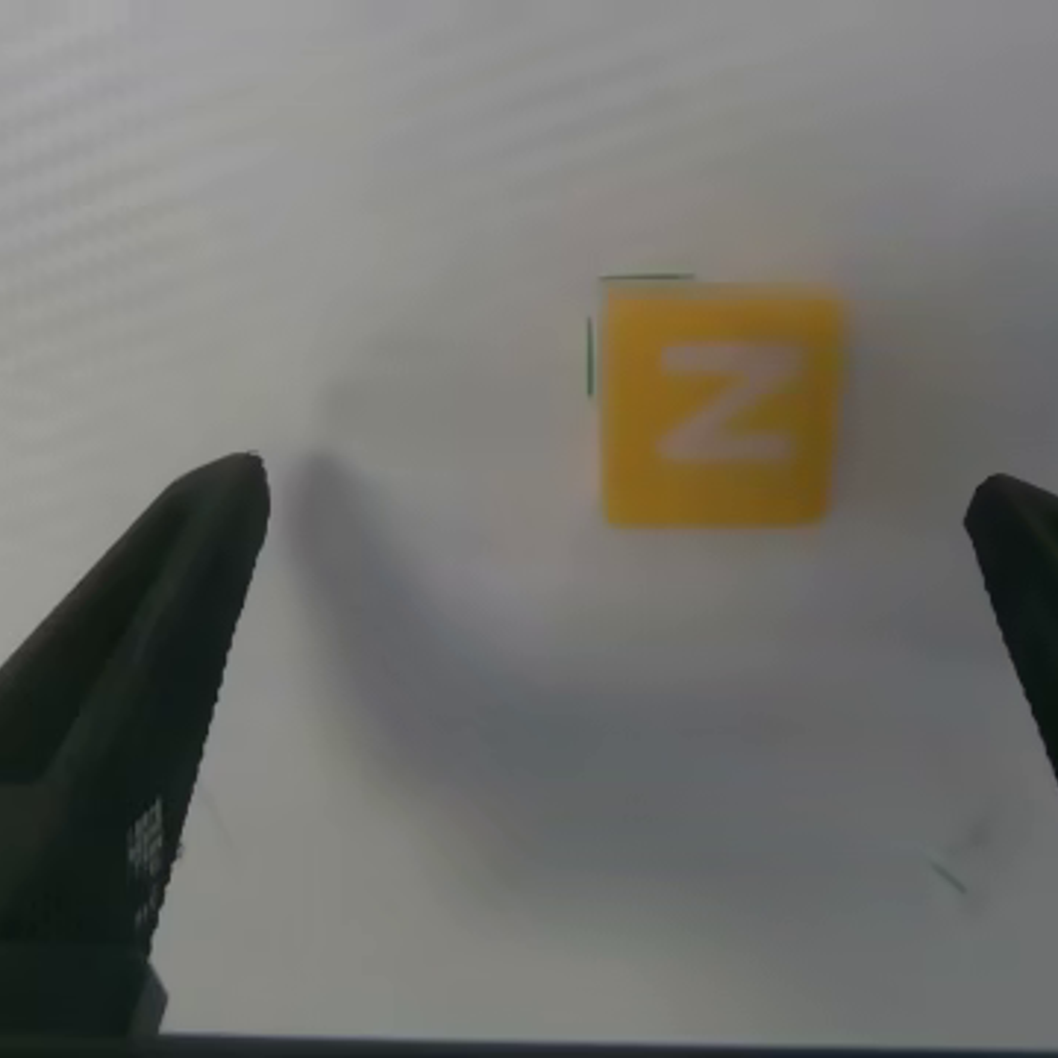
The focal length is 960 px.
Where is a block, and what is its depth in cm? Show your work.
Position in the image: (721, 354)
Endpoints: (601, 404), (839, 404)
Size in pixels = 839 - 601 = 238 px
Real size ≈ 2.9 cm
Depth = focal length * real size / size in pixels = 960 * 2.9 / 238 = 11.7 cm
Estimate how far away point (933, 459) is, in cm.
13.8
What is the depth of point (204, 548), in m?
0.107
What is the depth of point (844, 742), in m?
0.156
